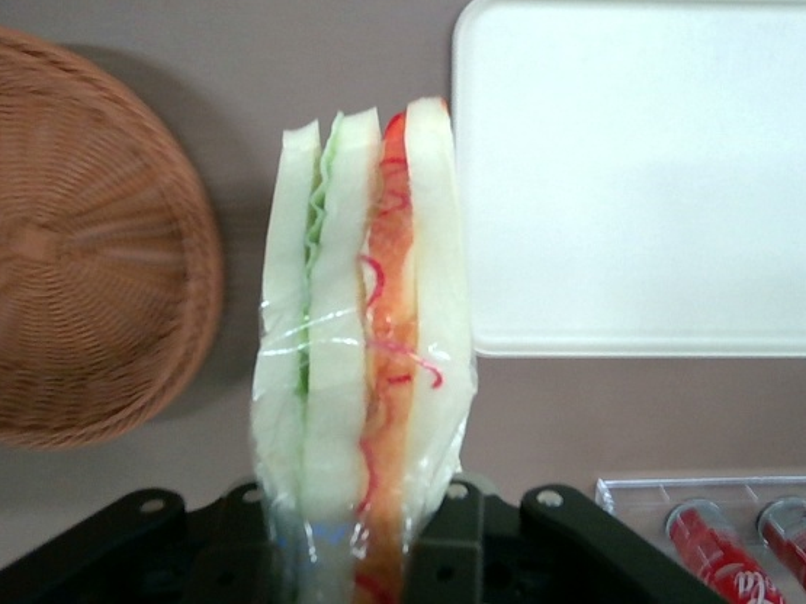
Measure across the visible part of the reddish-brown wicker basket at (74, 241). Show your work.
Physical size: about 25.6 cm
Edges: (98, 68), (98, 440)
Size in the image = 440 - 68 = 372 px
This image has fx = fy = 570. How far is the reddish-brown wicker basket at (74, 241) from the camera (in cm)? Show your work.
Depth = focal length * physical size / size in the image = 570 * 25.6 / 372 = 39.2 cm
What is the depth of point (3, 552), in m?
0.499
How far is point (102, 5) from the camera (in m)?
0.380
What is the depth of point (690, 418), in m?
0.469
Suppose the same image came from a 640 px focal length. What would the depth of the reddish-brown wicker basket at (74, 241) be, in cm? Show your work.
Depth = focal length * physical size / size in the image = 640 * 25.6 / 372 = 44.0 cm
